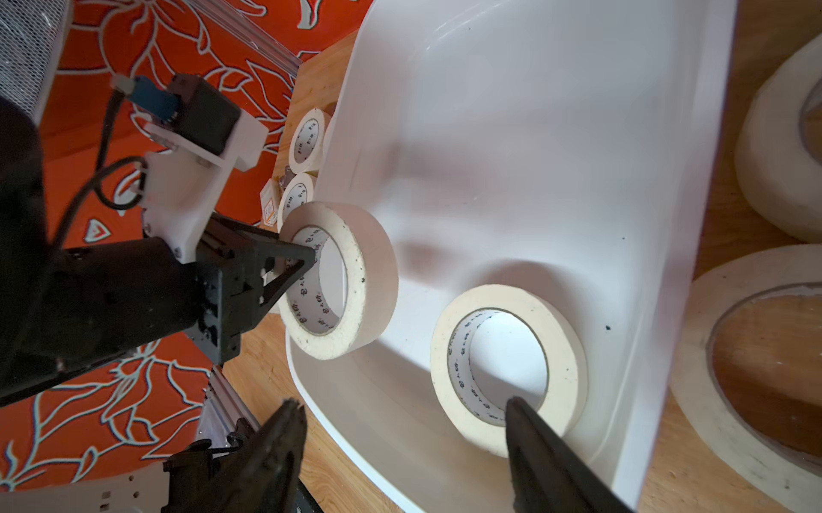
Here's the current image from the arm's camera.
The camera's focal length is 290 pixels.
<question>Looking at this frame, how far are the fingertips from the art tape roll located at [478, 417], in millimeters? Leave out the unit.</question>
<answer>156</answer>
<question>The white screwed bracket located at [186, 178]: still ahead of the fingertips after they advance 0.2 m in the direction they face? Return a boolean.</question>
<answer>False</answer>
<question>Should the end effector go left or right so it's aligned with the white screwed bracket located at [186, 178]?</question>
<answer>left</answer>
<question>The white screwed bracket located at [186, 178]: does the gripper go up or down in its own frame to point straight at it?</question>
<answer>up</answer>
